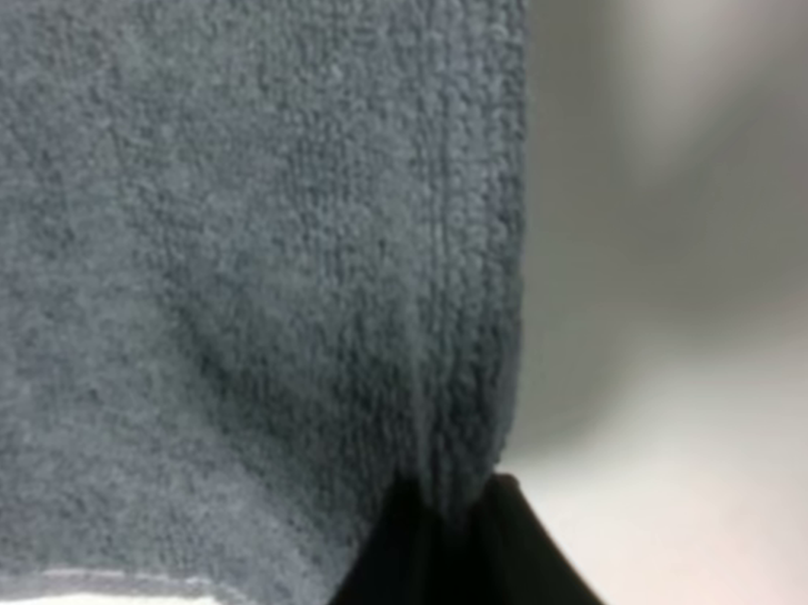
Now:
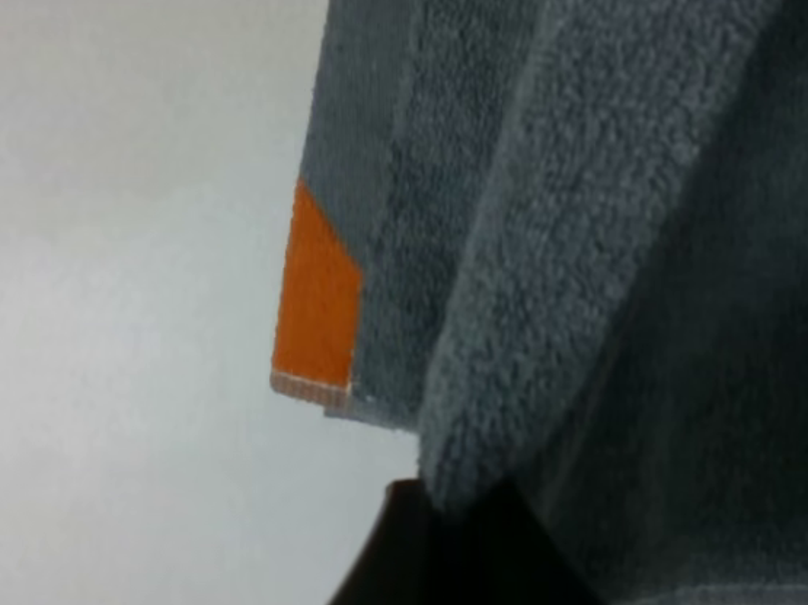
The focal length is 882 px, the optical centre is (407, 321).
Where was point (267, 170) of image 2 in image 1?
out of view
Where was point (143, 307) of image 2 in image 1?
out of view
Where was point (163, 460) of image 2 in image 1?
out of view
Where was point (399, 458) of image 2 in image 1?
out of view
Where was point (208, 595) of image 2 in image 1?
out of view
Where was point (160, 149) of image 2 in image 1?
out of view
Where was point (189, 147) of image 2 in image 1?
out of view
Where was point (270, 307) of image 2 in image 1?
out of view
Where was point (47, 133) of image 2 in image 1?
out of view
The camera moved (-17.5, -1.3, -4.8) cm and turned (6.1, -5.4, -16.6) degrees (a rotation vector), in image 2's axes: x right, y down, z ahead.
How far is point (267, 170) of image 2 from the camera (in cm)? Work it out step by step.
In image 1: out of view, so can't triangulate
Estimated depth ≈ 22.9 cm
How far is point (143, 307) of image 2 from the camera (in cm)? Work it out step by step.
In image 1: out of view, so can't triangulate
Estimated depth ≈ 23.6 cm
